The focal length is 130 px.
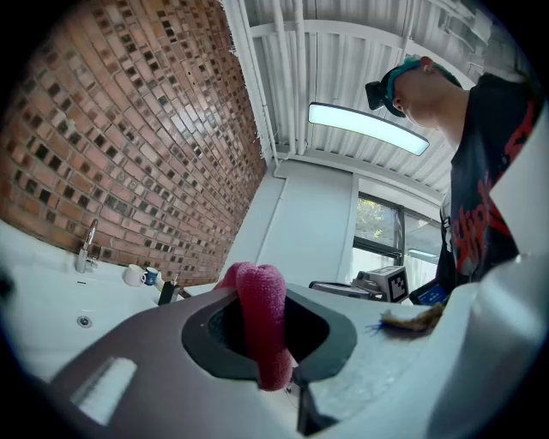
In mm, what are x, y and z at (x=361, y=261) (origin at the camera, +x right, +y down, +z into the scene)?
(1181, 622, 1560)

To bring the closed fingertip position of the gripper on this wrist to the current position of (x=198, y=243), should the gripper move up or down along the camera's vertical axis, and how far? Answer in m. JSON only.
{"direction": "down", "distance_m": 0.169}

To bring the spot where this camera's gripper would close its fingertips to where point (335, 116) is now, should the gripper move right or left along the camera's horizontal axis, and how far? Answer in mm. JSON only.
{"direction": "right", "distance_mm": 534}

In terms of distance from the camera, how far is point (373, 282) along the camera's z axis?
198 millimetres

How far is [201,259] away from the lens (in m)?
1.073

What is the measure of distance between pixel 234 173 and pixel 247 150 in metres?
0.332

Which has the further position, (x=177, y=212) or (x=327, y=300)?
(x=177, y=212)

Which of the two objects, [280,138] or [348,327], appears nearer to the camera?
[348,327]

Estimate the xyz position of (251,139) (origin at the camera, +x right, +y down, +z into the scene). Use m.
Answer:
(-0.286, -0.896, 1.330)

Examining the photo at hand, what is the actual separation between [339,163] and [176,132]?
6.283 ft

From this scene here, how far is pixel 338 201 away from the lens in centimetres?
162.7

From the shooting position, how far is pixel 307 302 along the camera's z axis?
0.078m

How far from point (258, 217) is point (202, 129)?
117.7cm

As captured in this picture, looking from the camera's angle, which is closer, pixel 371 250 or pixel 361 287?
pixel 361 287

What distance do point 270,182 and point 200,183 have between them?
115.3cm

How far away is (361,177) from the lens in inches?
66.68

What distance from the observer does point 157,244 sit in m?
0.636

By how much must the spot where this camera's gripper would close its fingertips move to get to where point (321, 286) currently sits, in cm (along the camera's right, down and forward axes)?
(6.8, 6.6, 9.0)

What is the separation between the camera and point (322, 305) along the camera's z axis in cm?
7.2

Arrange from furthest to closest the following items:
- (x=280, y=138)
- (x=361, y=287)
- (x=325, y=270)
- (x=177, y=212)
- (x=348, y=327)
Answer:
(x=280, y=138)
(x=325, y=270)
(x=177, y=212)
(x=361, y=287)
(x=348, y=327)

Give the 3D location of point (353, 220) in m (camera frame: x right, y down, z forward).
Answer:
(0.961, 0.041, 1.472)

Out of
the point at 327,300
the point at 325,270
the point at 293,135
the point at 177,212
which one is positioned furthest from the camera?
the point at 293,135

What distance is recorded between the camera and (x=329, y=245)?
4.677ft

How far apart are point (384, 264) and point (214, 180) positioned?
2.374 m

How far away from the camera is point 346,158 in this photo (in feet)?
5.685

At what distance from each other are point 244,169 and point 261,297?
1.491 m

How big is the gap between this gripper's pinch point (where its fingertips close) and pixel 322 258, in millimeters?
1430
